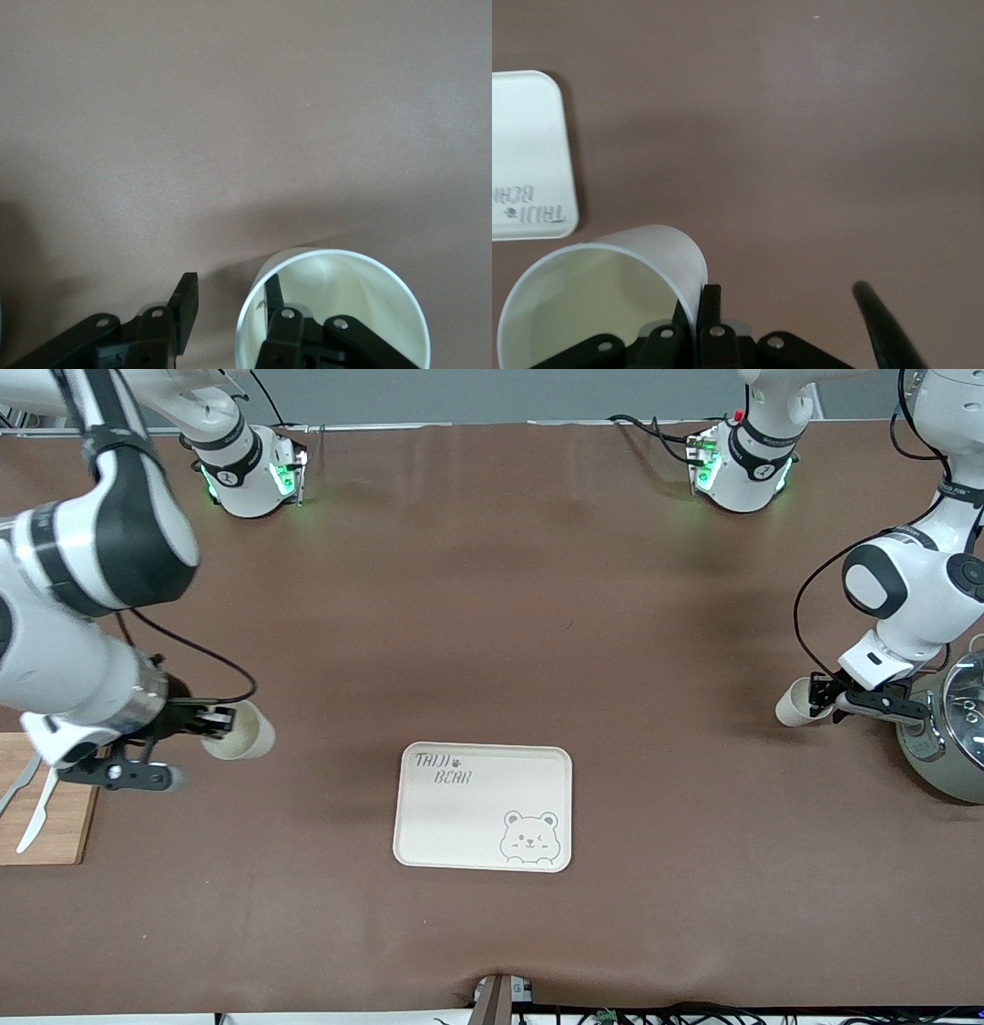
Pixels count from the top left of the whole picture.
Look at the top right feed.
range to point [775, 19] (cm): 42.1
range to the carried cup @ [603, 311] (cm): 18.4
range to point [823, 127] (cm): 45.3
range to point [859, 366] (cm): 53.9
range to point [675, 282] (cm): 12.9
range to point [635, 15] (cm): 41.4
